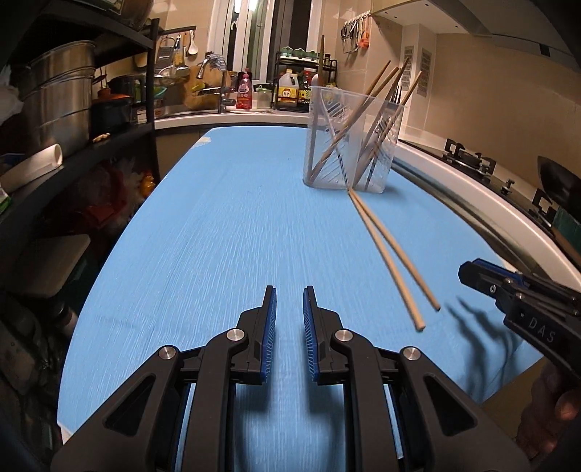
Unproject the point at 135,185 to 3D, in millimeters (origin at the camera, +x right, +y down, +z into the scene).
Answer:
(-696, -226, 808)

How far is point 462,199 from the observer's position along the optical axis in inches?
14.21

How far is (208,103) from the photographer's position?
3.769ft

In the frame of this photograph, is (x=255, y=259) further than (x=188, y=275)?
Yes

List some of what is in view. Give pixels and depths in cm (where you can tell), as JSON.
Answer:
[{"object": "gas hob", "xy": [472, 159], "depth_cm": 53.8}, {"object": "table", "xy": [218, 225], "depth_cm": 22.9}, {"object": "clear plastic holder", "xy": [352, 141]}]

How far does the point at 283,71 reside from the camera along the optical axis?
1150 millimetres

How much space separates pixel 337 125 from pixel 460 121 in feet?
3.25

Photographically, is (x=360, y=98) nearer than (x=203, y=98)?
Yes

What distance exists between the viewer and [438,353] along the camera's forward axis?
118 mm

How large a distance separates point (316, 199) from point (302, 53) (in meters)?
1.34

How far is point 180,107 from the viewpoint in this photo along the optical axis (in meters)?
1.17

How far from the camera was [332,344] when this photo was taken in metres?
0.07

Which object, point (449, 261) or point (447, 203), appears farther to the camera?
point (447, 203)

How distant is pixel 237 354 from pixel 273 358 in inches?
2.21

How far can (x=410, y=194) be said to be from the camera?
36.9cm

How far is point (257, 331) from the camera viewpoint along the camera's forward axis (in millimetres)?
85

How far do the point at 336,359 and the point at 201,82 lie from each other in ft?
4.52

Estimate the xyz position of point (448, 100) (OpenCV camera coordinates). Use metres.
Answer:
(0.825, -0.708, 0.784)
